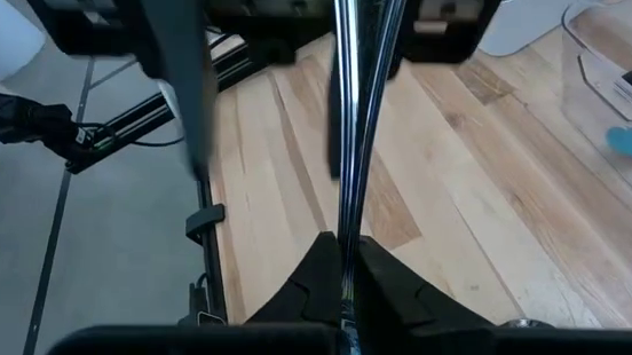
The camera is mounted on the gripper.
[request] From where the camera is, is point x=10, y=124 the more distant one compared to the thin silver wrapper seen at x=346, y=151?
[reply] Yep.
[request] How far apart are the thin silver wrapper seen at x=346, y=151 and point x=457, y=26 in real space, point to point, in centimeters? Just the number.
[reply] 10.7
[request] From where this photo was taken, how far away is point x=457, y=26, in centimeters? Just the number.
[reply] 16.5
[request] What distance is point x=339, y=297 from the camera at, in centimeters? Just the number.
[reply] 6.7
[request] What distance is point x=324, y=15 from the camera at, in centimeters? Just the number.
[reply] 15.7
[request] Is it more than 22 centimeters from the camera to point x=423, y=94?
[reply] Yep.
